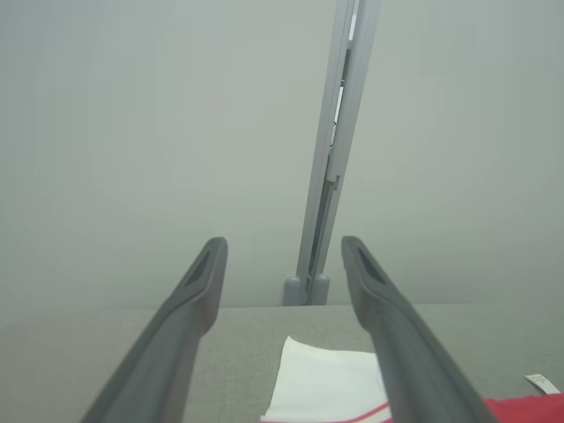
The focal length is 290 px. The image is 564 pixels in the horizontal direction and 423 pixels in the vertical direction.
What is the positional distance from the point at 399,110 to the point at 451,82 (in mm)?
118

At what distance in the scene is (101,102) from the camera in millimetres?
532

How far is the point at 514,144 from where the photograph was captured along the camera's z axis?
0.643 metres

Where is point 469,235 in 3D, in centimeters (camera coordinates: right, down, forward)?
(48.8, 6.2, 72.5)

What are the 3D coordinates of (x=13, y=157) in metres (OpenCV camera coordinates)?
(-0.518, -0.105, 0.549)

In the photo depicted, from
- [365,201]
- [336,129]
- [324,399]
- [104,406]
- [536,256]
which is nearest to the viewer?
[104,406]

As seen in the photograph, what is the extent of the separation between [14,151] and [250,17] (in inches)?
20.08

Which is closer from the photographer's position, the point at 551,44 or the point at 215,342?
the point at 215,342

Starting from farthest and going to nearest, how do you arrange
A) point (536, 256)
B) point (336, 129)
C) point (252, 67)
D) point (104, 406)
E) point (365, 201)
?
point (536, 256) → point (365, 201) → point (336, 129) → point (252, 67) → point (104, 406)

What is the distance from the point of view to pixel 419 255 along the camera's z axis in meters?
0.736

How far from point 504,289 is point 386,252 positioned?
1.377 ft

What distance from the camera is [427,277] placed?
0.765 meters

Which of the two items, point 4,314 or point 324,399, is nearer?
point 324,399

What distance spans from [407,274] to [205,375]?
0.617m

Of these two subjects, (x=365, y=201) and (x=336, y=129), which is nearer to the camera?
(x=336, y=129)

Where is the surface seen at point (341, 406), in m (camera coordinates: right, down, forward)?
(0.060, 0.200, 0.280)

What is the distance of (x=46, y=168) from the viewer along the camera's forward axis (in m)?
0.563

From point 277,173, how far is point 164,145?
0.747 ft

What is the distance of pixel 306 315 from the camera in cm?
41.5

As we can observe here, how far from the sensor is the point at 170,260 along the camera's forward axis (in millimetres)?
663

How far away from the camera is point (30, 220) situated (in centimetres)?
59.7

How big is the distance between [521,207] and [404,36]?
1.726ft

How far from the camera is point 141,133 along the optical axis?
55.8 cm
